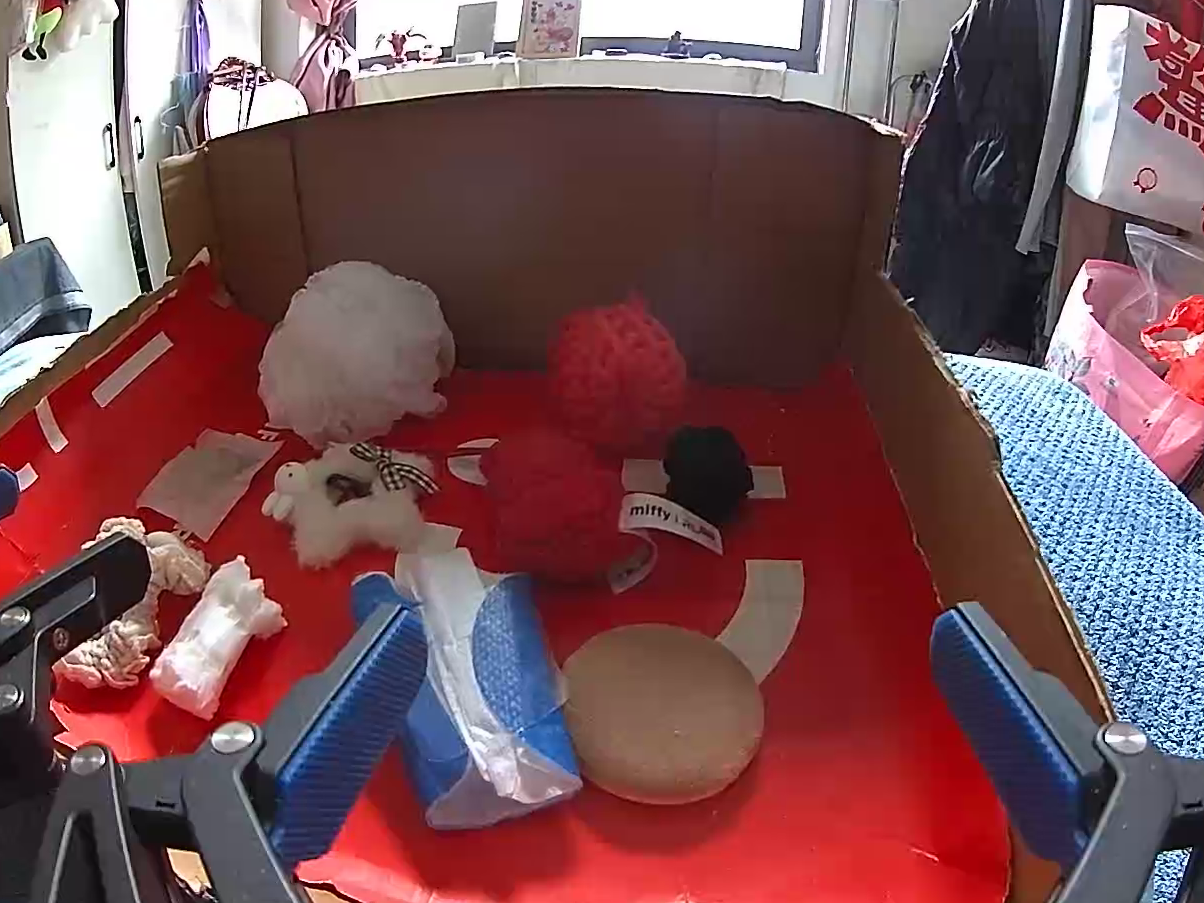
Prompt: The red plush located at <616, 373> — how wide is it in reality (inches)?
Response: 2.1 in

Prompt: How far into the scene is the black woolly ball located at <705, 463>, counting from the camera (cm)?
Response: 21.4 cm

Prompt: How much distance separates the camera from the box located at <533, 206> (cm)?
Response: 25.5 cm

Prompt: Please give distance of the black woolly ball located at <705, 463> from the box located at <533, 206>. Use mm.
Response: 140 mm

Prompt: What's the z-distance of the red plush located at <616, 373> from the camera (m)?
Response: 0.224 m

